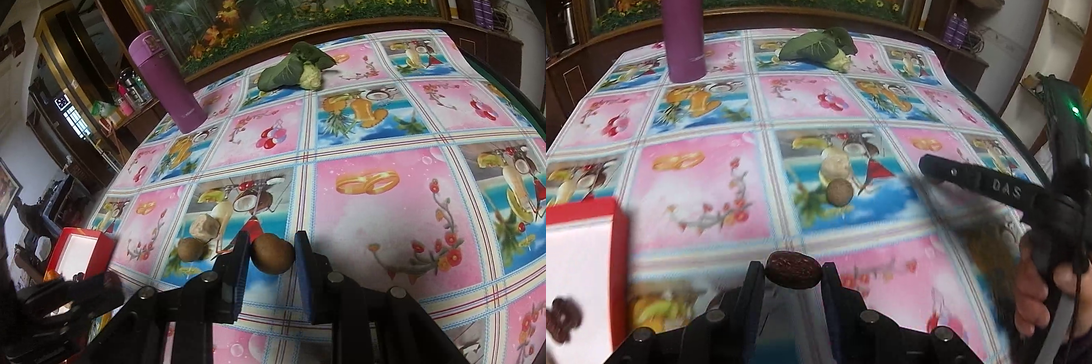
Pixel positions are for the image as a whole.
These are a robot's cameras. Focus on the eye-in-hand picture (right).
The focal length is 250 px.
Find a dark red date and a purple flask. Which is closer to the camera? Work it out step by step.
Dark red date: at (793, 275), depth ~ 11.6 cm
Purple flask: at (683, 12), depth ~ 24.1 cm
Compare the depths: 11.6 < 24.1
Answer: dark red date
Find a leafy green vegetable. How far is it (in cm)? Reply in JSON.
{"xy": [819, 45], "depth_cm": 36.1}
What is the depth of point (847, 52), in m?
0.37
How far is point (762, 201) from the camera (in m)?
0.20
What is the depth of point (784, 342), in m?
0.14
